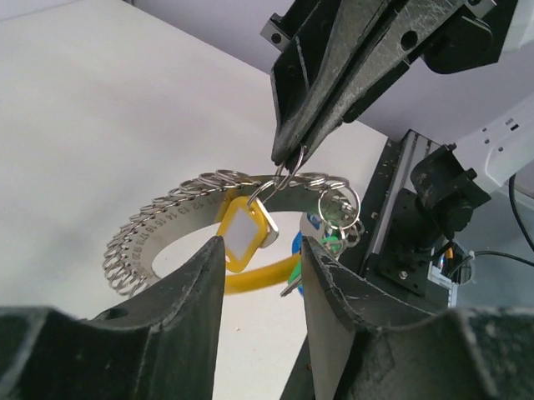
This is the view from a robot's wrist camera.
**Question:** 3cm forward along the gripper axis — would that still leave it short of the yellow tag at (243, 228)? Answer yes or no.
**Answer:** No

